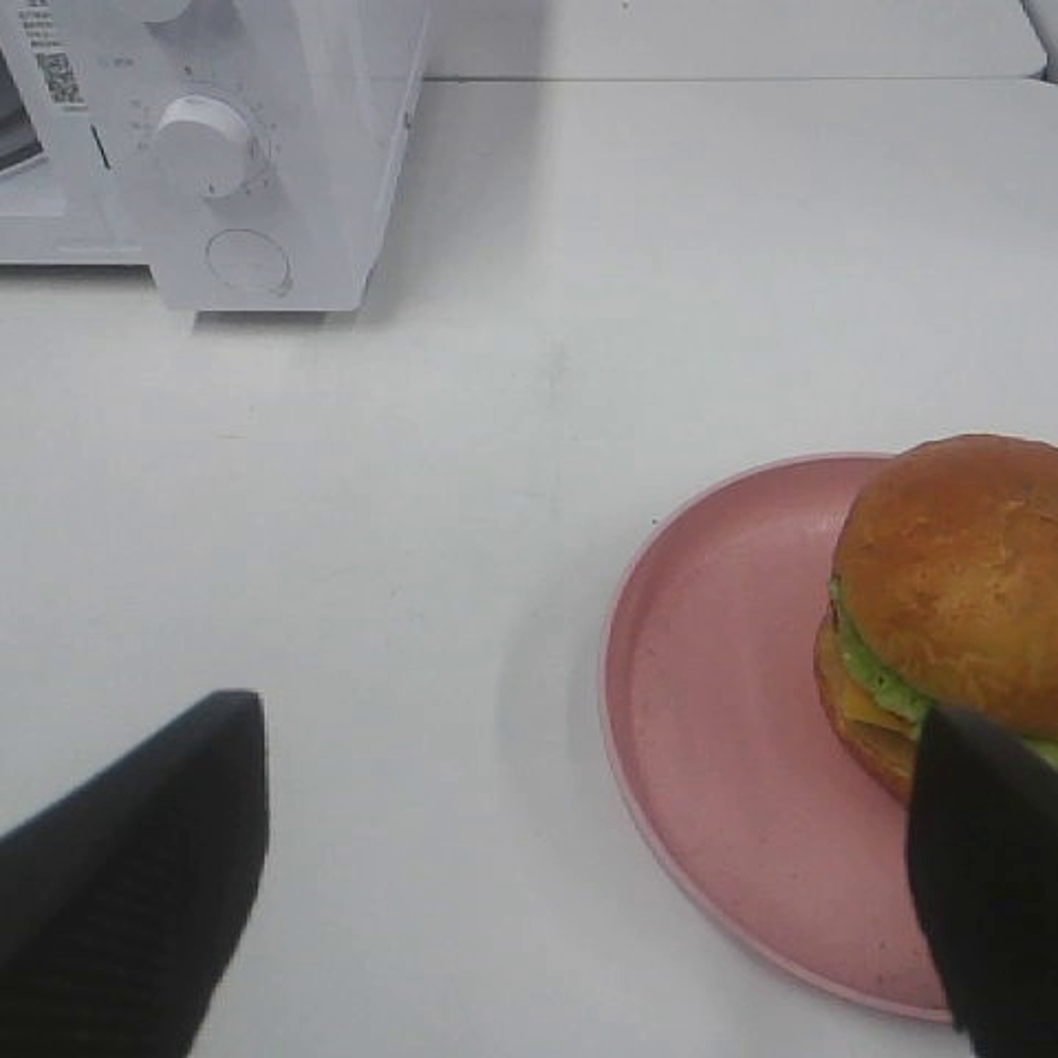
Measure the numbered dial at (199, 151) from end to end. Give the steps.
Real span ≈ 4.0 cm
Edge pixels: (169, 182), (239, 112)
Span in pixels = √((239 - 169)² + (182 - 112)²) = 99 px
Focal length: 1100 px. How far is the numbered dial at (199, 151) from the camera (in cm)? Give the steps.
Distance from the camera = focal length × real span / span in pixels = 1100 × 4.0 / 99 = 44.4 cm
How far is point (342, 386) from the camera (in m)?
0.504
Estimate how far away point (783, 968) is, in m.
0.316
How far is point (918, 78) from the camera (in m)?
0.675
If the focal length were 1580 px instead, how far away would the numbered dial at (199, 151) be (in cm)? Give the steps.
Distance from the camera = focal length × real span / span in pixels = 1580 × 4.0 / 99 = 63.8 cm
